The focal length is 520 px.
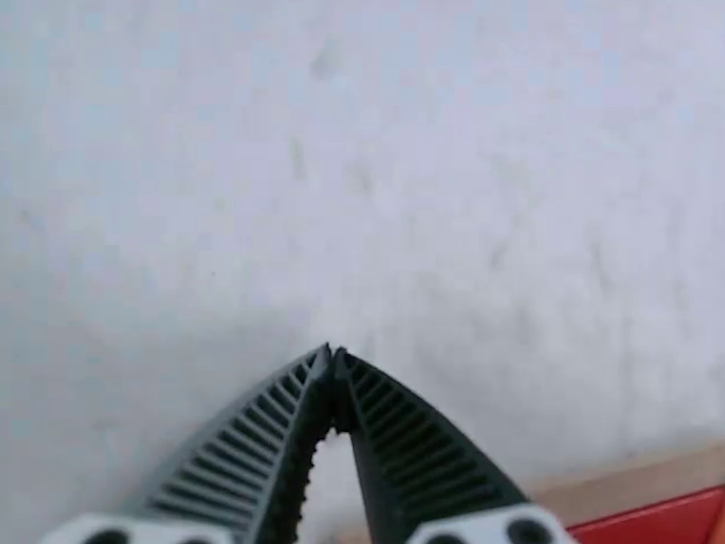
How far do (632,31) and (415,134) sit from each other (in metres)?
0.083

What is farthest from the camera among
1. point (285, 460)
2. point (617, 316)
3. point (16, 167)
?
point (617, 316)

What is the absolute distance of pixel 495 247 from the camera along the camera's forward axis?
0.486ft

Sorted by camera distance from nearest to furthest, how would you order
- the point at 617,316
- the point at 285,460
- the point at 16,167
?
the point at 285,460, the point at 16,167, the point at 617,316

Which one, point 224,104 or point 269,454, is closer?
point 269,454

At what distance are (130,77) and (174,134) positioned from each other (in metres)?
0.019

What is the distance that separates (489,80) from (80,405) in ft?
0.464

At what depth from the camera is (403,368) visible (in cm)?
13.8

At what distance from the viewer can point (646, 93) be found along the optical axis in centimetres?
16.5

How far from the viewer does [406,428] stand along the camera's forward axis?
0.096 metres

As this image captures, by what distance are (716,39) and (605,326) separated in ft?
0.353

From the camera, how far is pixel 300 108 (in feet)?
0.475

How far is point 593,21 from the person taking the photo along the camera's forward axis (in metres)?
0.166

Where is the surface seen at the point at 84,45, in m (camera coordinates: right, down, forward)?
(-0.073, -0.060, 0.138)

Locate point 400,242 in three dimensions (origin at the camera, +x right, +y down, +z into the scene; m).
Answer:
(0.011, -0.008, 0.144)

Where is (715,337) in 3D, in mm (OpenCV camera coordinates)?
(105, 19, 156)

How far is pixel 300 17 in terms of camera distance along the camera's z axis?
149 mm

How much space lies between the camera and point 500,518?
75 mm

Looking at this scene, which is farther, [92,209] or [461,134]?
[461,134]

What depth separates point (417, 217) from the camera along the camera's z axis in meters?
0.146

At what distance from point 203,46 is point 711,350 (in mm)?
170

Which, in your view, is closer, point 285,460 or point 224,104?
point 285,460

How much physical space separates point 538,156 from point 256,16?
91mm
